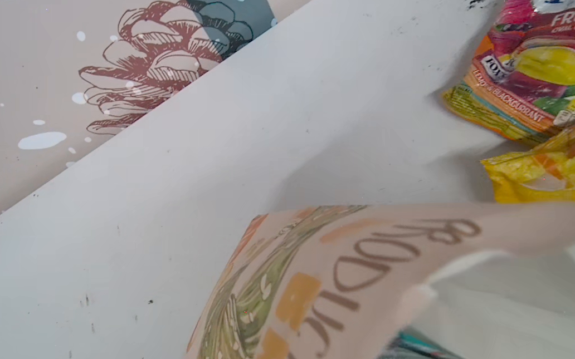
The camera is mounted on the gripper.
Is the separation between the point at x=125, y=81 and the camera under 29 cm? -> nope
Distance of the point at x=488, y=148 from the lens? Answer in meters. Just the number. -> 0.358
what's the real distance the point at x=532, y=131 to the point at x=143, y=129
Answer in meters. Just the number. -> 0.448
